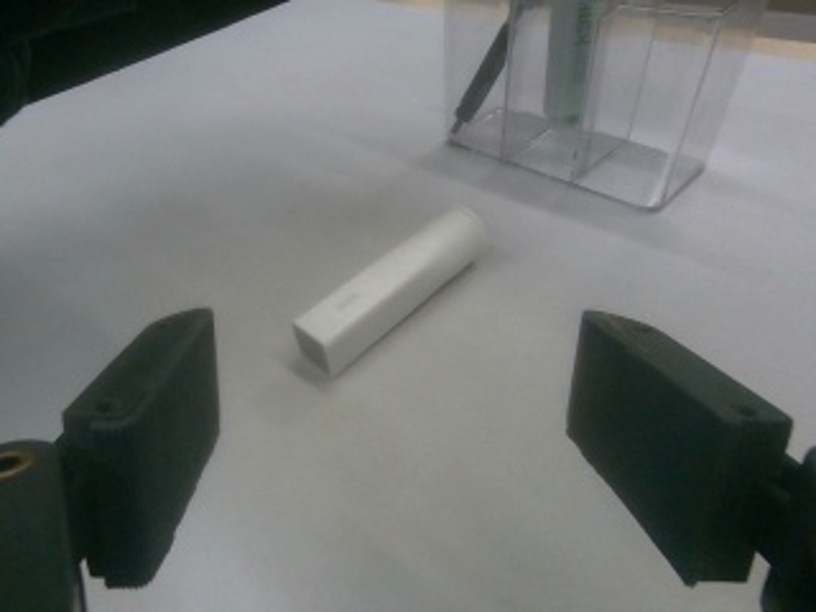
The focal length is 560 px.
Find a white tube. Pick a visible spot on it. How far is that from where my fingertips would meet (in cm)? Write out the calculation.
Where the fingertips would meet: at (387, 338), depth ≈ 11.2 cm
White tube: at (391, 291), depth ≈ 20.8 cm
Ahead = object depth - fingertip depth = 20.8 - 11.2 = 9.6 cm
Right of the fingertips ≈ 0.9 cm
Down from the fingertips ≈ -1.2 cm
Total distance = √(ahead² + right² + down²) = √(9.6² + 0.9² + (-1.2)²) = 9.7 cm
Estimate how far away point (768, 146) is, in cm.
28.7
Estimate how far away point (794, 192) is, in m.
0.256
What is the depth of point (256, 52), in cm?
48.0
